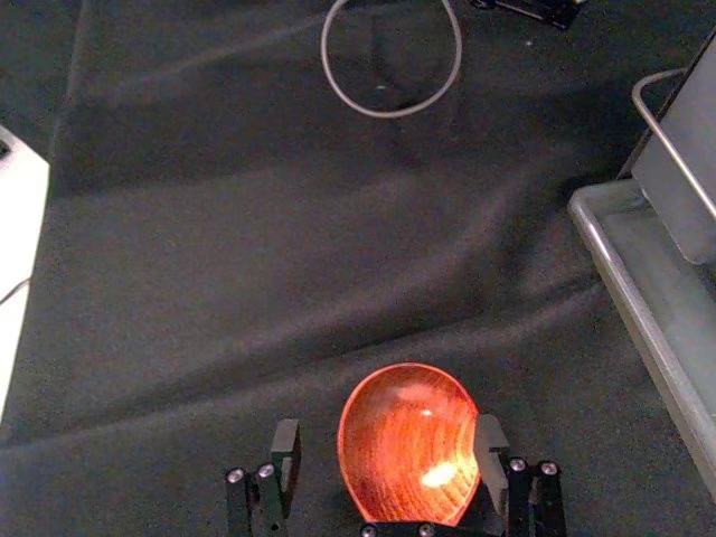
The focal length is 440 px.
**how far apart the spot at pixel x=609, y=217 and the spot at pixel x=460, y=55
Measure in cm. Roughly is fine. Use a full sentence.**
Measured point to point, the spot at pixel x=609, y=217 and the spot at pixel x=460, y=55 are 17 cm apart.

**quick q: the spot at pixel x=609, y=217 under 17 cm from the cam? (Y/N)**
N

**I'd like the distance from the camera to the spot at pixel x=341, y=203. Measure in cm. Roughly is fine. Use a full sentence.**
The spot at pixel x=341, y=203 appears at a camera distance of 28 cm.

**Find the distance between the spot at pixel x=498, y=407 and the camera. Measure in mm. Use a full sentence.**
The spot at pixel x=498, y=407 appears at a camera distance of 219 mm.

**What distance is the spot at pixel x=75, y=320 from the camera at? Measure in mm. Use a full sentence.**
The estimated depth of the spot at pixel x=75, y=320 from the camera is 256 mm.

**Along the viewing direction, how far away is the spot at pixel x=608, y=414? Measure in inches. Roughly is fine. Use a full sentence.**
The camera sees the spot at pixel x=608, y=414 at a depth of 8 in.

